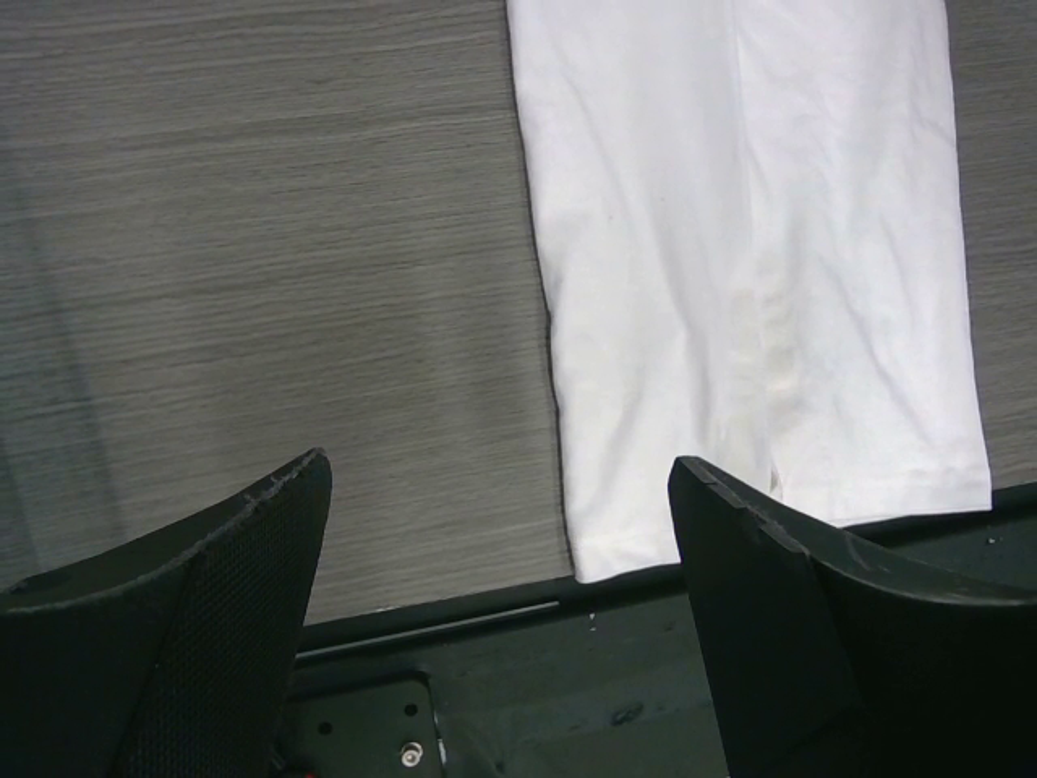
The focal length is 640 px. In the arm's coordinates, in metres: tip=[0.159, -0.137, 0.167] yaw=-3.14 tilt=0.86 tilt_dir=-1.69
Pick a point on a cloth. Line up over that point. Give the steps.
Cloth: pixel (742, 161)
Going straight down, the gripper lands at: (459, 423)
Error right in the image ≈ 0.138 m
Error up in the image ≈ 0.129 m
Image right, in the arm's axes = (cos(yaw), sin(yaw)) = (cos(-3.14), sin(-3.14)) = (-1.000, -0.002)
Image up, in the arm's axes = (-sin(yaw), cos(yaw)) = (0.002, -1.000)
Move = error right * image right + error up * image up = 0.138 * (-1.000, -0.002) + 0.129 * (0.002, -1.000) = (-0.138, -0.129) m
Target = tip + move = (0.159, -0.137) + (-0.138, -0.129) = (0.021, -0.266) m
Length of the move = sqrt((-0.138)^2 + (-0.129)^2) = 0.189 m
Lined up before the move (within 0.02 m)? 0.189 >= 0.02, so no
